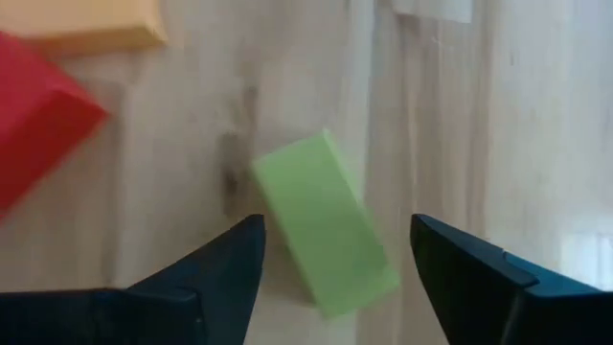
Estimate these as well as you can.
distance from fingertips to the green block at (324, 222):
0.7 cm
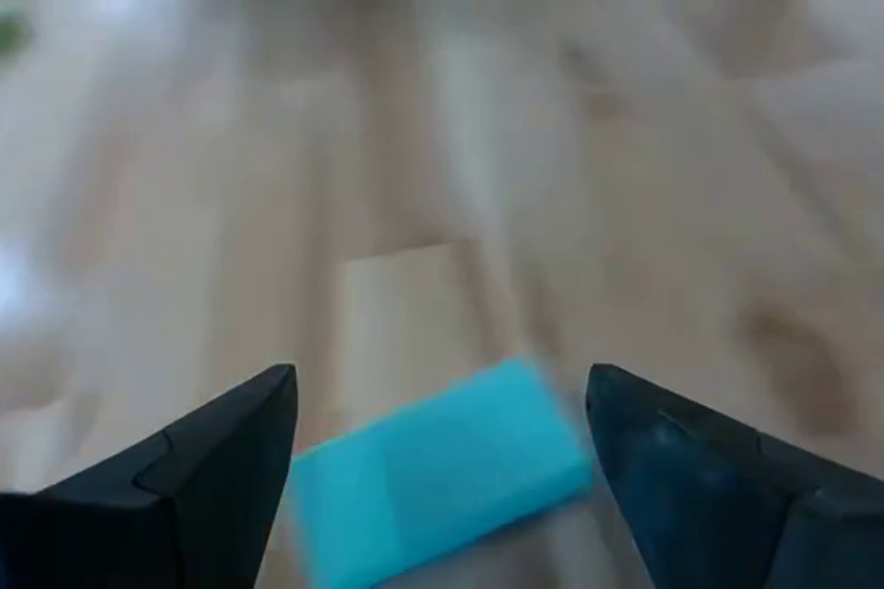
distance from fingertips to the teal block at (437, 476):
1.8 cm
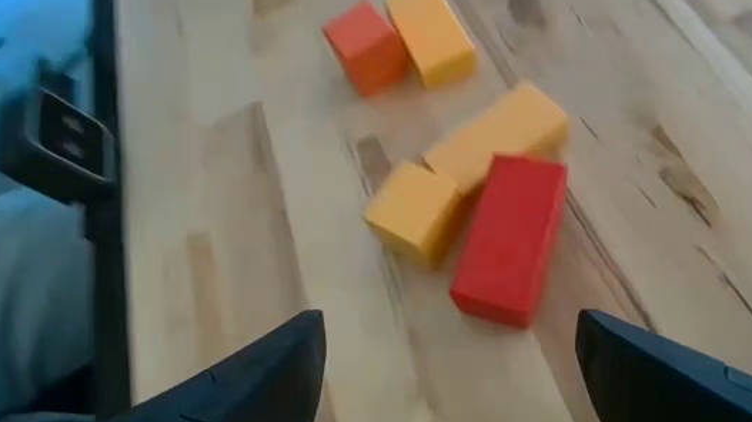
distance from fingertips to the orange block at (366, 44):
16.8 cm
